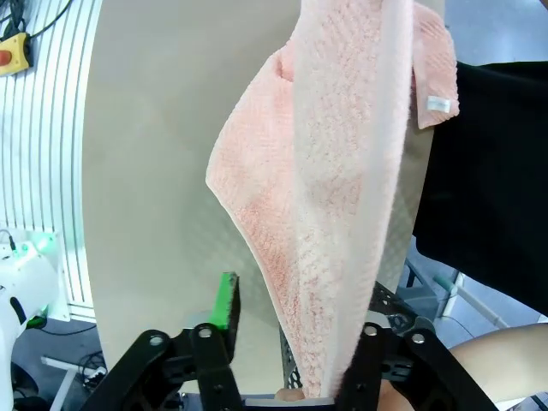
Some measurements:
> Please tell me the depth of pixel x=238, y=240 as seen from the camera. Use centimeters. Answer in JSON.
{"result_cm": 50.9}
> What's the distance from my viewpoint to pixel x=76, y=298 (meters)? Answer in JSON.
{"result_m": 0.634}
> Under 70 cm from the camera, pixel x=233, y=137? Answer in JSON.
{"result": true}
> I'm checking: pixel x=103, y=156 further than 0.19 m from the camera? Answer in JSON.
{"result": true}
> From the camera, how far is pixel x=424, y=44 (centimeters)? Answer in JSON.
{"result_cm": 36.8}
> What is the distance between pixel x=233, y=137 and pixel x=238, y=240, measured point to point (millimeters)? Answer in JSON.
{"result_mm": 177}
